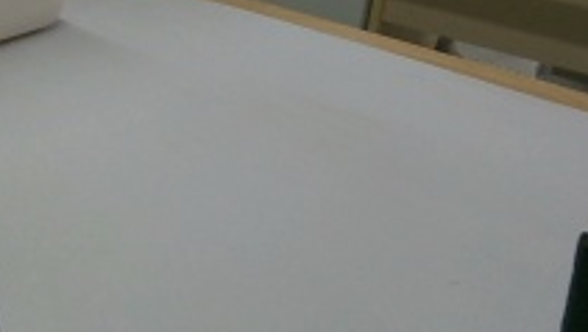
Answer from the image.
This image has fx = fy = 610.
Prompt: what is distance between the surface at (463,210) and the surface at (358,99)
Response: 12 centimetres

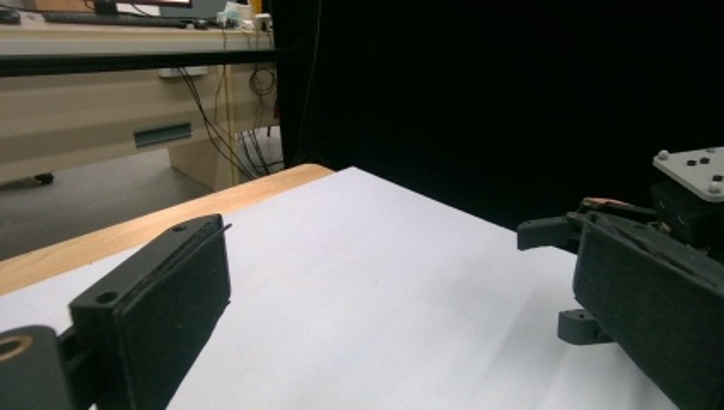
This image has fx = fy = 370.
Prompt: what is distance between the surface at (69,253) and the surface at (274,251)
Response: 23 centimetres

